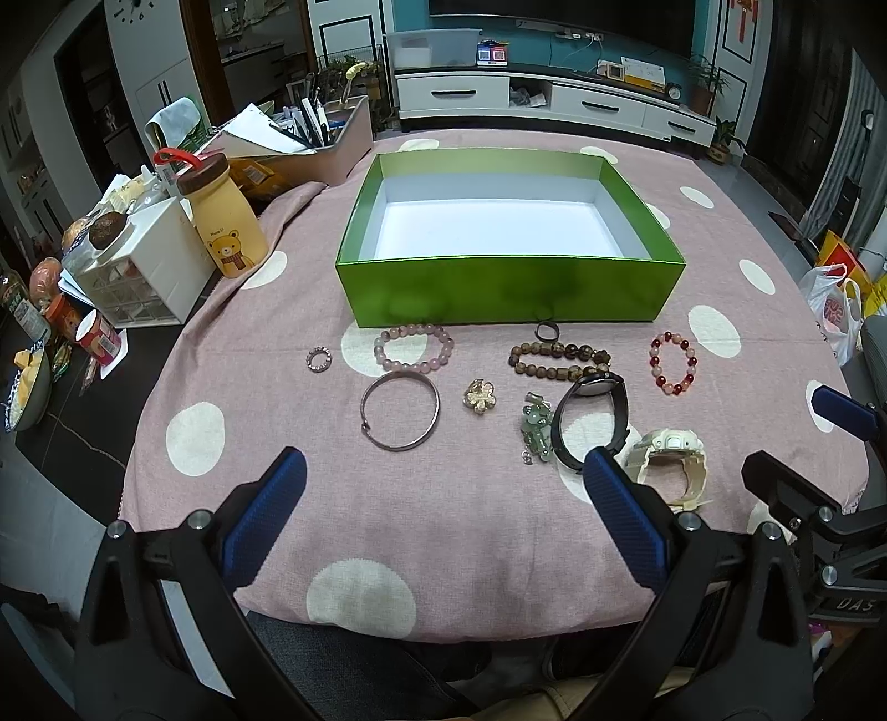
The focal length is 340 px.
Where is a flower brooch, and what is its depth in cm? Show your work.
Location: (479, 395)
Endpoints: (473, 411), (488, 381)
Apparent size = √((488 - 473)² + (411 - 381)²) = 34 px
Actual size ≈ 2.4 cm
Depth = focal length × actual size / apparent size = 340 × 2.4 / 34 = 24.0 cm
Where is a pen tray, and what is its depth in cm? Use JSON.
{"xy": [310, 150], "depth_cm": 39.6}
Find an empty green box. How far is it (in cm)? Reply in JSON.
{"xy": [511, 292], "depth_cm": 25.1}
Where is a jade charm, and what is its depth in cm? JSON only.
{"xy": [536, 425], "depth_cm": 21.4}
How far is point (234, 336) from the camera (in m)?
0.291
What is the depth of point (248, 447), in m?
0.227
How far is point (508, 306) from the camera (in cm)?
26.5
